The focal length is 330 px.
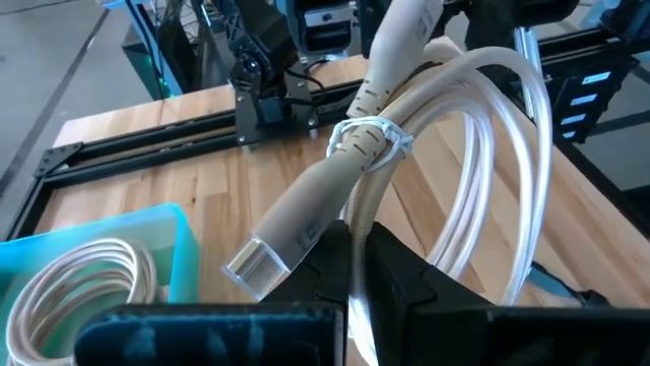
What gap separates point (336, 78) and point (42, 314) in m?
0.502

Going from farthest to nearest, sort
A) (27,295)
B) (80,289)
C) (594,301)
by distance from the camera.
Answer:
(80,289) > (27,295) > (594,301)

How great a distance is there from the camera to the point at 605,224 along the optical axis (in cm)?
35.5

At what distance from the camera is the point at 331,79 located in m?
0.572

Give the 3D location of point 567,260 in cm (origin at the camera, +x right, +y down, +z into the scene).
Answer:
(24.7, 7.7, 33.5)

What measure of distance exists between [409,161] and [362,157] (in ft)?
1.213

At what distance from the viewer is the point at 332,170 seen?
88 mm

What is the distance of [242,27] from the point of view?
15.26 inches

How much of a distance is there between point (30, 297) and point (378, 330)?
39.0 centimetres

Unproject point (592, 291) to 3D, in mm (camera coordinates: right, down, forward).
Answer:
(240, 95, 294)

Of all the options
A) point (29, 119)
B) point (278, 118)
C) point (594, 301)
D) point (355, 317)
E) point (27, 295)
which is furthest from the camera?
point (29, 119)

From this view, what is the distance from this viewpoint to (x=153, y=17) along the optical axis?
4.676ft

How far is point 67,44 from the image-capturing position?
9.311ft

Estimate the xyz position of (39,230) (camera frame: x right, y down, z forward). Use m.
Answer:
(-0.389, 0.060, 0.439)

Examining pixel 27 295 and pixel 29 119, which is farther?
pixel 29 119

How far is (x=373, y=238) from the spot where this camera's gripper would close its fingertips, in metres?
0.020

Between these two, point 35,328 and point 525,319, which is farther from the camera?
point 35,328

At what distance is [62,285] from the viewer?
0.334 meters

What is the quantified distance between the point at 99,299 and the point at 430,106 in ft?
1.359

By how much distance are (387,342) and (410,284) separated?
0.015 metres

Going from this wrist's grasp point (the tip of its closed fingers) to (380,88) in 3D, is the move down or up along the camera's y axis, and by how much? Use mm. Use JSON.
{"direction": "up", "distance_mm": 49}

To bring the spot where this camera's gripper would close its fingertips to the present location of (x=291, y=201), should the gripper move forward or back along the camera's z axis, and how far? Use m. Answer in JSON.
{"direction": "back", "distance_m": 0.028}

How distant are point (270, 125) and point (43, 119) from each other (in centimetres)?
245.2

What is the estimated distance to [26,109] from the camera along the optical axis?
2239 millimetres

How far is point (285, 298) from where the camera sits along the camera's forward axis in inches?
2.38

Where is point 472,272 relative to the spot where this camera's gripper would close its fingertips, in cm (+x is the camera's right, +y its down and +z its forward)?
(14.1, 7.1, 23.0)

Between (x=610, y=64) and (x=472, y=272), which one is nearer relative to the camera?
(x=472, y=272)
